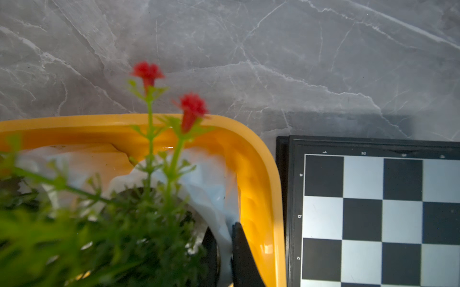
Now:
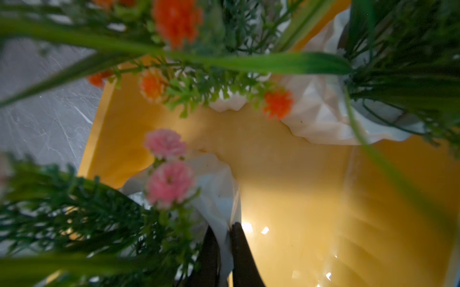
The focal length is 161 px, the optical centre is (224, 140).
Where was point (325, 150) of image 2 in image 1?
hidden
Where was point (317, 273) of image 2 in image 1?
out of view
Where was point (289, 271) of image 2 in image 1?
out of view
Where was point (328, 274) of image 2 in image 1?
out of view
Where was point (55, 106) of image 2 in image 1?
out of view
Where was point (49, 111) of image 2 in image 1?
out of view
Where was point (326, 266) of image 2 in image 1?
out of view
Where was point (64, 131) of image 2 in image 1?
out of view
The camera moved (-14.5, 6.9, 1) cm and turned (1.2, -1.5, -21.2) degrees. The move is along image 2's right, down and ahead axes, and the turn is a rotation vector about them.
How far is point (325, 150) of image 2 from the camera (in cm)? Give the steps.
Match in image 1: hidden, so can't triangulate
Estimated depth ≈ 17.3 cm
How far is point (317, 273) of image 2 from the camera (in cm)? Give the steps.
Match in image 1: out of view, so can't triangulate
Estimated depth ≈ 16.9 cm
